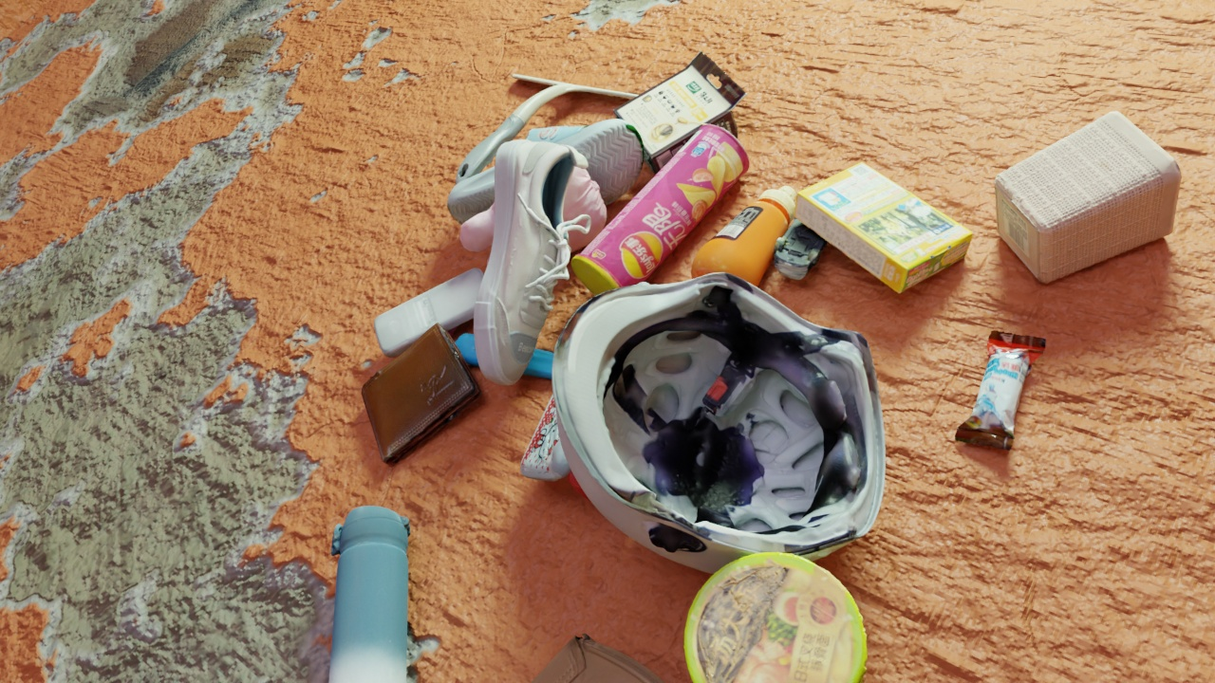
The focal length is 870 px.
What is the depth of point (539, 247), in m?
0.802
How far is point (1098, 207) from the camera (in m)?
0.691
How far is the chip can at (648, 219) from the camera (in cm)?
90.8
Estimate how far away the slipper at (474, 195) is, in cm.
98.9
